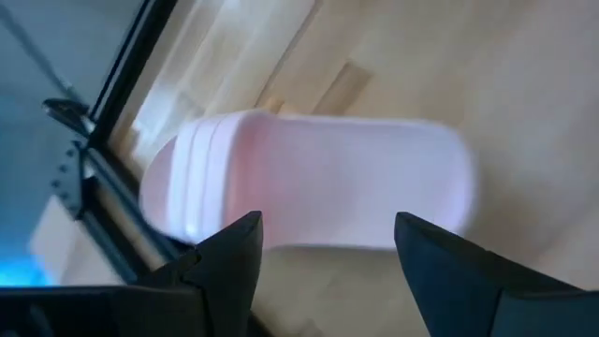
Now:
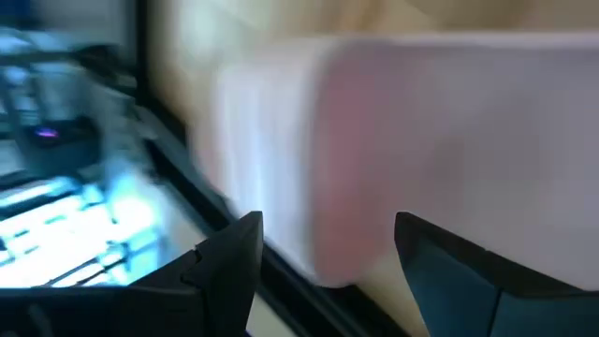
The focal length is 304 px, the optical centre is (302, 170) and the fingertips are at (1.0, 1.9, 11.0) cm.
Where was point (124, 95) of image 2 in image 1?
[79, 136]
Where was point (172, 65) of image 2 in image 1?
[135, 127]
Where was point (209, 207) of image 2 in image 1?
[123, 240]
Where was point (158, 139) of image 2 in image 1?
[97, 178]
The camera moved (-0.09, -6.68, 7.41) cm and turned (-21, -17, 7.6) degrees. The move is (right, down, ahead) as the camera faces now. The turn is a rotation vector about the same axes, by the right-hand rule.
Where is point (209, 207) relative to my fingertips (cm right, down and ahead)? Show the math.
Match in image 1: (123, 240)
Lens distortion: small
Without the rotation = (123, 240) rotated by (21, 17, -7.6) degrees = (234, 140)
Shift in y = 140 − 207 = -67 px
Pixels from centre = 140 − 170 = -30 px
Depth = (focal length × move down − pixels from centre × move ahead) ÷ shift = (304 × (-6.68) − (-30) × 7.41) ÷ (-67) = (-2030.72 − (-222.3)) ÷ (-67) = -1808.42 ÷ (-67) = 27.0 cm
Right of the camera = (x − centre x) × depth ÷ focal length = (209 − 302) × 27.0 ÷ 304 = -8.3 cm
Down from the camera = (y − centre y) × depth ÷ focal length = (207 − 170) × 27.0 ÷ 304 = 3.3 cm
Offset = (right, down, depth) − fingertips = (-8.3, 3.3, 27.0) − (1.0, 1.9, 11.0) = (-9.3, 1.4, 16.0) cm
Between the fingers? no
